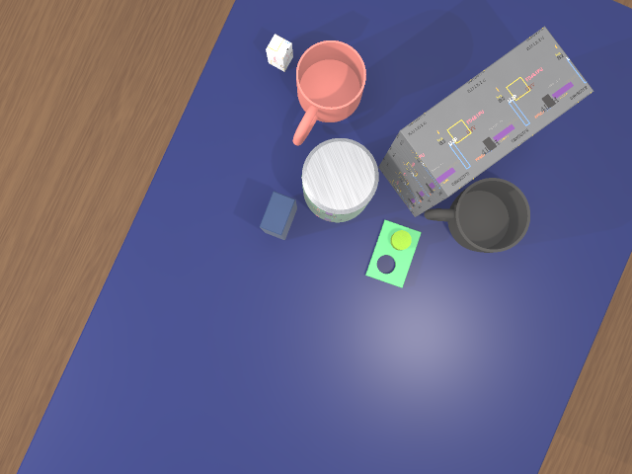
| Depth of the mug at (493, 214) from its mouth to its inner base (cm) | 6.1 |
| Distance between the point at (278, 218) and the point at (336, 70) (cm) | 20.2 |
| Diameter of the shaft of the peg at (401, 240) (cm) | 2.1 |
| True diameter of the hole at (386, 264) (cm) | 2.1 |
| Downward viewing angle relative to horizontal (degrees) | 87 |
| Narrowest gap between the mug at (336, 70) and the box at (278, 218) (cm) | 5.9 |
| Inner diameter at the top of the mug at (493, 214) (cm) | 7.0 |
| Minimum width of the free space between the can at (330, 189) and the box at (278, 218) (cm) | 1.1 |
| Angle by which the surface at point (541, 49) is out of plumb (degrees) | 90 |
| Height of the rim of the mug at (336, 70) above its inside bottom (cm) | 6.0 |
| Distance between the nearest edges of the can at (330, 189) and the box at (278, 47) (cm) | 10.6 |
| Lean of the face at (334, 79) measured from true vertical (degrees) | 90 |
